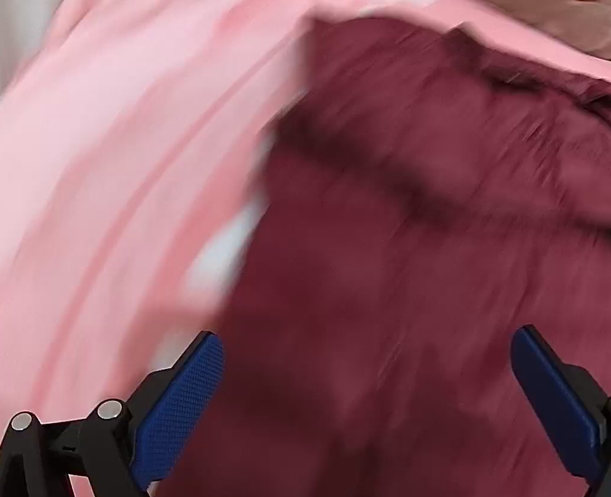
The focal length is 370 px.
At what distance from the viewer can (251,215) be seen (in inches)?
8.33

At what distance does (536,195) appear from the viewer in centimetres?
21.9

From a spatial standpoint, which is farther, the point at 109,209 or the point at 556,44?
the point at 556,44

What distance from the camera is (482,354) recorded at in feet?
0.531

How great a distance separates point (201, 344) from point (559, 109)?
36.6 centimetres

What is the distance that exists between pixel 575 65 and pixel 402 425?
54.5 cm

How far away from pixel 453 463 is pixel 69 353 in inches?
7.72

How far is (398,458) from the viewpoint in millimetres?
136

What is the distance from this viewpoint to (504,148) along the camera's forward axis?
0.241 meters

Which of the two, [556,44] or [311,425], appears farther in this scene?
[556,44]

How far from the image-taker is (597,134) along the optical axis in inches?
10.43

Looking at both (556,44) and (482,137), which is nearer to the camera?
(482,137)

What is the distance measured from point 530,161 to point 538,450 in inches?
8.22

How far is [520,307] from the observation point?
0.175 metres

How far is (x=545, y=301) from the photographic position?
17.7 cm

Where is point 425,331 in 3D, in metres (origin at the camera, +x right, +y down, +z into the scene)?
(0.058, 0.041, 0.170)

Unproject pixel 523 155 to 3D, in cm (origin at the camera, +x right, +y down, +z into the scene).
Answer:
(16.6, -7.1, 24.0)

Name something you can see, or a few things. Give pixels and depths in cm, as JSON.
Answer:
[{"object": "dark red puffer jacket", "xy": [483, 266], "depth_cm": 19.0}, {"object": "pink blanket", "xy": [85, 171], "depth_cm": 22.4}]
